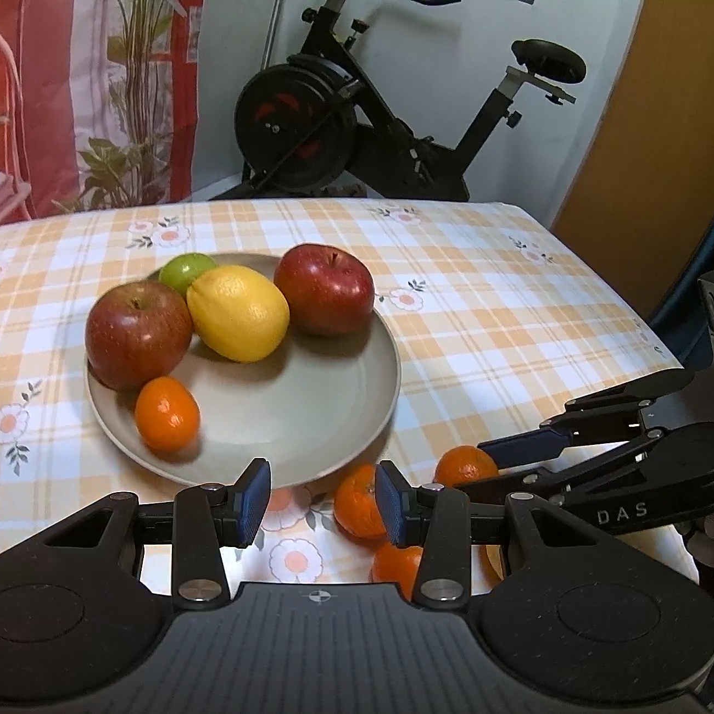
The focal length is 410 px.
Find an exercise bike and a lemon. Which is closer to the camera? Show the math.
Exercise bike: pixel (357, 127), depth ≈ 111.8 cm
Lemon: pixel (239, 313), depth ≈ 22.8 cm
Comparison: 22.8 < 111.8
Closer to the camera: lemon
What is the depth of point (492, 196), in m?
1.269
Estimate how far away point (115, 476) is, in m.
0.201
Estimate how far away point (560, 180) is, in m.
1.108
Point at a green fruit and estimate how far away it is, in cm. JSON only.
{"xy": [187, 269], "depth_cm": 25.1}
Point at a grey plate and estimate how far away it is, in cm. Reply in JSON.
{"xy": [329, 407], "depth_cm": 25.3}
